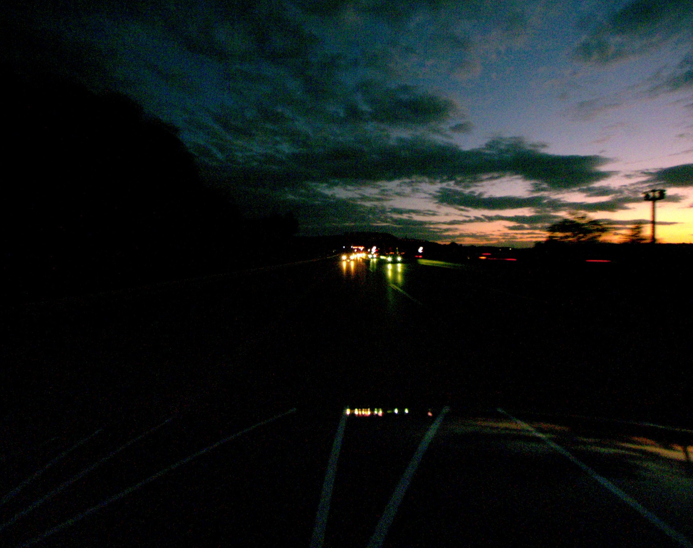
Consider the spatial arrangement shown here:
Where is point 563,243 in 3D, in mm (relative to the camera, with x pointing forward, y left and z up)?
(45241, -34376, 4801)

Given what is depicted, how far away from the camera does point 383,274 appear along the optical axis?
2208cm

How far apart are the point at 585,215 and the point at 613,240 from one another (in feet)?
118

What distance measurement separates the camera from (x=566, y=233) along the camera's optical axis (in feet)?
152

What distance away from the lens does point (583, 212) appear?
4163 cm

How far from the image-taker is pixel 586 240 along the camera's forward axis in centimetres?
4177

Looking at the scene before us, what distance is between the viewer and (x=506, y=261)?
21544mm

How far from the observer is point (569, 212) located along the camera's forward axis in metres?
43.2

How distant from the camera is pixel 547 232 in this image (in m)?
48.5

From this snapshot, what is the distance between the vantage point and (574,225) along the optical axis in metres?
42.3

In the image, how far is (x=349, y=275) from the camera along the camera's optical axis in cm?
2218

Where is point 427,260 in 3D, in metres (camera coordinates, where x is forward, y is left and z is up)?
(38.03, -11.04, 1.81)

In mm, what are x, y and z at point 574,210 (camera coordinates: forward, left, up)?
(43420, -34783, 9545)
